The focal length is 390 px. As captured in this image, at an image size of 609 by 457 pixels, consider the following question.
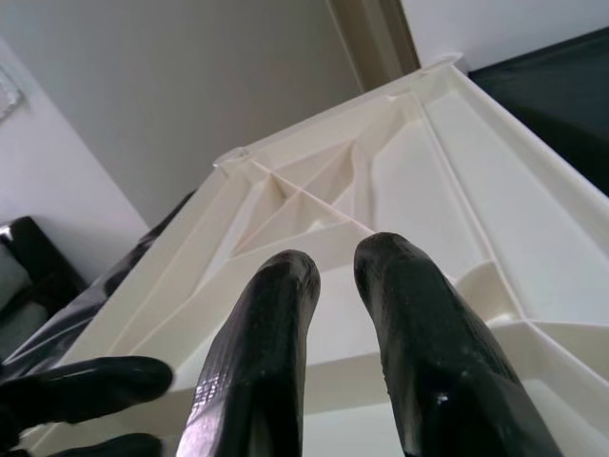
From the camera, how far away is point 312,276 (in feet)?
0.295

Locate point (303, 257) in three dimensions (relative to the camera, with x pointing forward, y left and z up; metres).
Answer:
(0.092, 0.000, -0.008)

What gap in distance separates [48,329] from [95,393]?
0.277 meters

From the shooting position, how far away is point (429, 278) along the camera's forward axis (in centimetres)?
7.0

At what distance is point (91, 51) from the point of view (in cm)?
88.0

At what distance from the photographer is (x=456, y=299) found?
0.067 metres

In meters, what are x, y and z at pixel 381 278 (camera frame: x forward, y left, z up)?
(0.077, -0.015, -0.011)

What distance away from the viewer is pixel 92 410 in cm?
17.5

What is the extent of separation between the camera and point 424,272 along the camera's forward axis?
0.072 m

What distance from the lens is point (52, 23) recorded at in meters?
0.840

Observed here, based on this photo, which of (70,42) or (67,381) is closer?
(67,381)

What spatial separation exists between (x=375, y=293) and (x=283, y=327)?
0.023 metres

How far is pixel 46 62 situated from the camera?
837mm

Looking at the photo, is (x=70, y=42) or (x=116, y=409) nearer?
(x=116, y=409)

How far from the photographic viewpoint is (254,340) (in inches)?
2.49

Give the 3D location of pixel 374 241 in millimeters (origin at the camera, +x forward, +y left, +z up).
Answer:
(94, -17, -4)

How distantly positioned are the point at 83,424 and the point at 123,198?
2.665 feet

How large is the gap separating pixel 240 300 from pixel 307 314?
1.4 cm

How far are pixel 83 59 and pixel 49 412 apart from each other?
3.025ft

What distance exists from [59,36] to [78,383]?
0.936m
